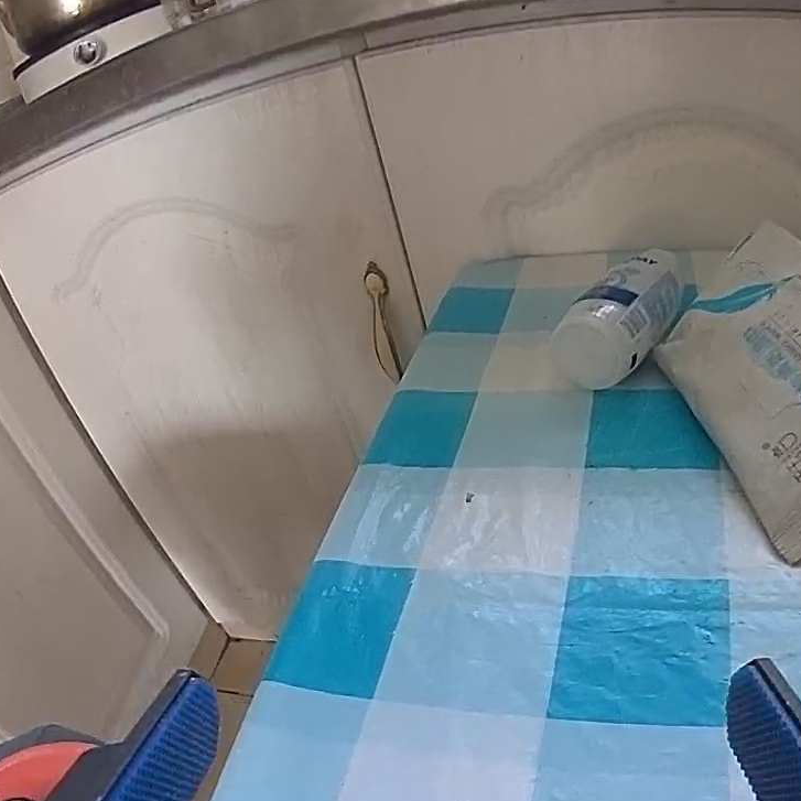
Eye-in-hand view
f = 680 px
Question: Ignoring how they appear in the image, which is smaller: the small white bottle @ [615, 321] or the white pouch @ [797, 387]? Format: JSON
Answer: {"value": "small white bottle"}

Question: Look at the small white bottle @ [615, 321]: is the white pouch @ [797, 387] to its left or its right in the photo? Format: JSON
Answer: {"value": "right"}

